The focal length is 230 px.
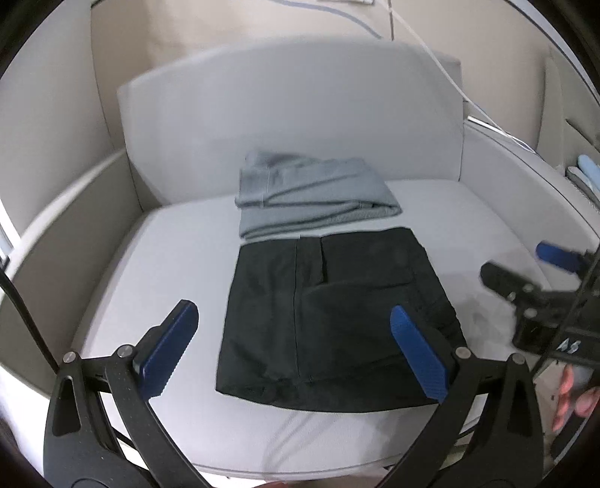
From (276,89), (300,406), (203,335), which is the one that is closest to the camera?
(300,406)

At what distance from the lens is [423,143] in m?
0.527

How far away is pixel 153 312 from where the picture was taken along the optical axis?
1.008 feet

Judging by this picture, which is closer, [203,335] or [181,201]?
[203,335]

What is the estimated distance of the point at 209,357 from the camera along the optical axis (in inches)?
9.86

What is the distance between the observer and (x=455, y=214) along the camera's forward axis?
44.9 centimetres

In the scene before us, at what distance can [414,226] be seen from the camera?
420 mm

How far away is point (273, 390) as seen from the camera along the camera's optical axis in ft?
0.665

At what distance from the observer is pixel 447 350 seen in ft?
0.211

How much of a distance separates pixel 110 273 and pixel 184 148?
0.363 m

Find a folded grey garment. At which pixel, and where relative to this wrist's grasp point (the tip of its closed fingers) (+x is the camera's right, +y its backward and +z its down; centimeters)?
[311,195], offset (2.8, -31.6, -13.3)

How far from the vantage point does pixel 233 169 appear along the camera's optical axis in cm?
55.5

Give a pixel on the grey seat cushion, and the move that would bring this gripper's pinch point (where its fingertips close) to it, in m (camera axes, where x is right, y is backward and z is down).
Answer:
[169, 263], offset (-0.248, -0.265, -0.001)

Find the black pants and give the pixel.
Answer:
[334,319]

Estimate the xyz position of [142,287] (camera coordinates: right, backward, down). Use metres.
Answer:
(-0.286, -0.348, 0.077)

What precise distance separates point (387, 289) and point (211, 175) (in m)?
0.505

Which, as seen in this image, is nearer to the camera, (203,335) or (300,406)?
(300,406)

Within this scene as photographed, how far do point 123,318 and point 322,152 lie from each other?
564 millimetres

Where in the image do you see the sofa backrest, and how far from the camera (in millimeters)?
(293,113), 486 millimeters

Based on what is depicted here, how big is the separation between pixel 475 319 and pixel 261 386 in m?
0.304

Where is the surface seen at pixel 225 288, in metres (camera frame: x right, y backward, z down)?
(-0.111, -0.339, 0.065)
